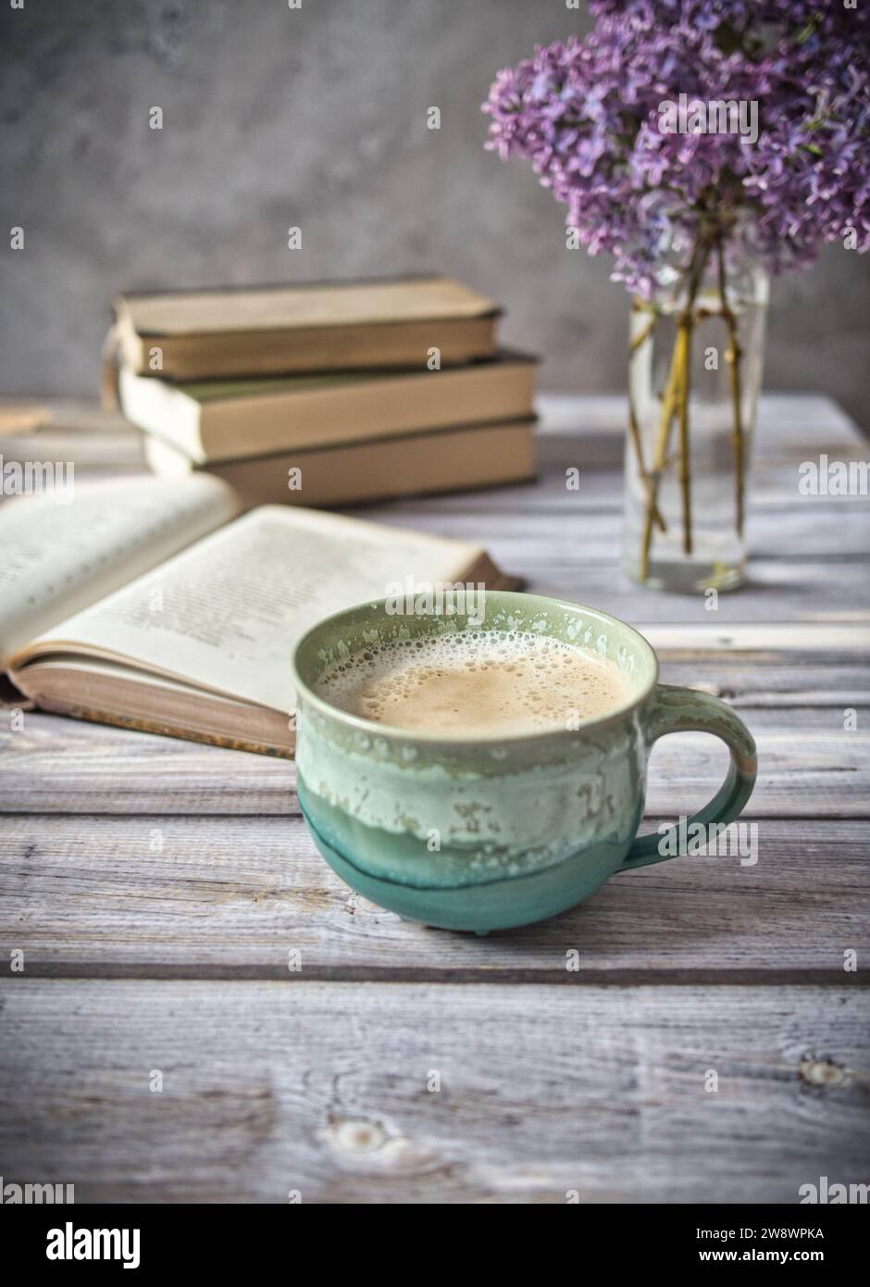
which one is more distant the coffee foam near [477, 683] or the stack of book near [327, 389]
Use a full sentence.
Between the coffee foam near [477, 683] and the stack of book near [327, 389], the object deeper in the scene is the stack of book.
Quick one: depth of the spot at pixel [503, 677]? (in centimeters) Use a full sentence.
From where the picture was taken, the spot at pixel [503, 677] is about 50.5 cm away.
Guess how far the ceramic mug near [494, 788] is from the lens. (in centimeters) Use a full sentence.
The distance between the lens and the ceramic mug near [494, 788] is 45.0 cm.
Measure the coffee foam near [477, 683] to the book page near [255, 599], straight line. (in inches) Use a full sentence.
A string stretched from the coffee foam near [477, 683] to the book page near [255, 599] would measure 6.3 in.
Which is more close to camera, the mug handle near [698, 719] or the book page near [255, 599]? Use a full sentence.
In the comparison between the mug handle near [698, 719] and the book page near [255, 599], the closer to the camera is the mug handle.
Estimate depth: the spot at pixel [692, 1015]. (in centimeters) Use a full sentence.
The camera sees the spot at pixel [692, 1015] at a depth of 46.4 cm.
